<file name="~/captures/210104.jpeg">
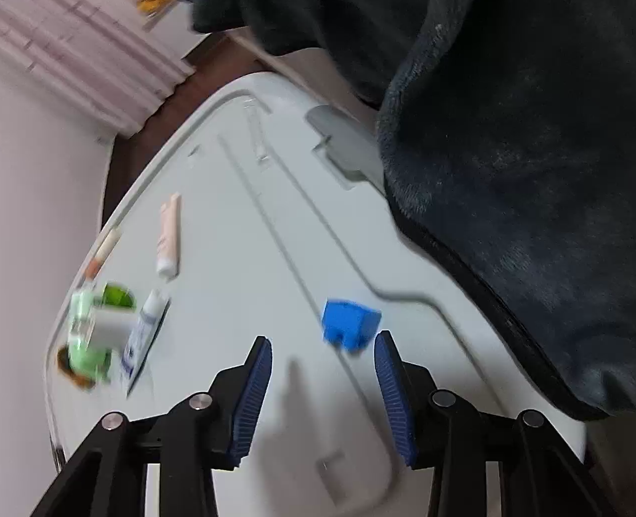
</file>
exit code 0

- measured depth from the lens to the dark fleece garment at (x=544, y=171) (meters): 0.070
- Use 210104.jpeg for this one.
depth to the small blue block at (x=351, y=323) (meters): 0.124
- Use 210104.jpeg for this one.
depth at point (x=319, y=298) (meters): 0.157
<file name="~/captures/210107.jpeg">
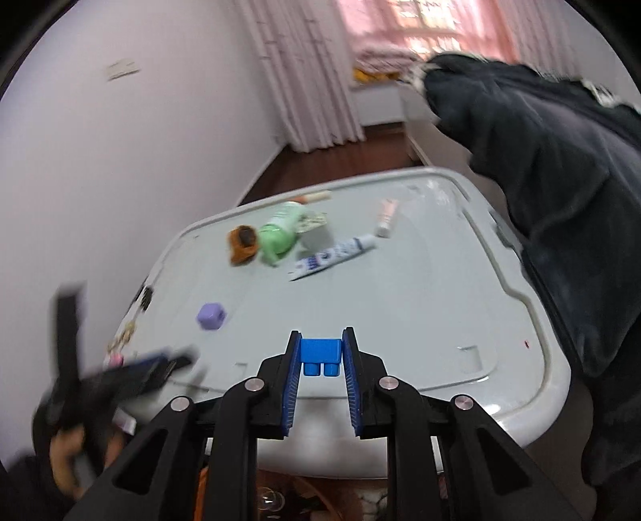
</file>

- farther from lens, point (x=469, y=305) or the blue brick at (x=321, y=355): point (x=469, y=305)
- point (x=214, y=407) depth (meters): 0.066
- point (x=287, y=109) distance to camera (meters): 1.555
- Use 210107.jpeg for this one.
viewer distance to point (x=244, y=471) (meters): 0.042
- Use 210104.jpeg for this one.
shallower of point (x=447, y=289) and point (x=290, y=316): point (x=447, y=289)
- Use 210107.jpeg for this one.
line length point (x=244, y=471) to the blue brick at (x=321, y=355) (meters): 0.073
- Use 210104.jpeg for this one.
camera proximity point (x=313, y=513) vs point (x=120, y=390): point (x=313, y=513)
